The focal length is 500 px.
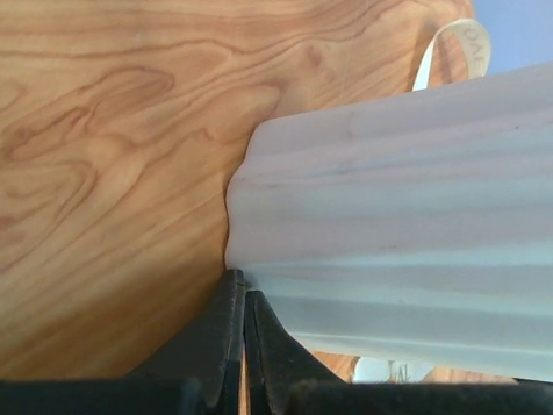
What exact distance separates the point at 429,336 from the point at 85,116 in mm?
95

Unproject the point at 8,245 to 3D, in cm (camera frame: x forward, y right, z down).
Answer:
(9.7, -5.4, 0.8)

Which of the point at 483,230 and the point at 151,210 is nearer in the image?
the point at 483,230

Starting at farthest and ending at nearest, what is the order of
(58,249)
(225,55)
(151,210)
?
(225,55)
(151,210)
(58,249)

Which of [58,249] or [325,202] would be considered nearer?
[58,249]

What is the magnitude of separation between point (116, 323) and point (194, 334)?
2.9 cm

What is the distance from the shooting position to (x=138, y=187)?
125 millimetres

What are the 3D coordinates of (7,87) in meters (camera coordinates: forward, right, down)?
(0.099, -0.055, -0.024)

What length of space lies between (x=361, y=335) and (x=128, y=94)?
0.09m

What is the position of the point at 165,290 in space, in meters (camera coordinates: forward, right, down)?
(0.130, -0.029, 0.022)

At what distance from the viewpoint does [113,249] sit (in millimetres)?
118

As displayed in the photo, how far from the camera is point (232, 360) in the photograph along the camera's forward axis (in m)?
0.09

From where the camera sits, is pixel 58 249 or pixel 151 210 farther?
pixel 151 210

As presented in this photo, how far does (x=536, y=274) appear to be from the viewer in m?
0.10

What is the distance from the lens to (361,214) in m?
0.12

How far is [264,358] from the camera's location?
0.287 ft

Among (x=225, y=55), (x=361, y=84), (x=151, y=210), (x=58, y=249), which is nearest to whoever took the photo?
(x=58, y=249)

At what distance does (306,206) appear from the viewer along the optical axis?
0.14 metres

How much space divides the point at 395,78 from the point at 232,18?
5.14 inches

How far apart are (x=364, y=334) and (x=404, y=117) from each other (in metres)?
0.06

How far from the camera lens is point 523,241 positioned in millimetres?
103

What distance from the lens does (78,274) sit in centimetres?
11.0
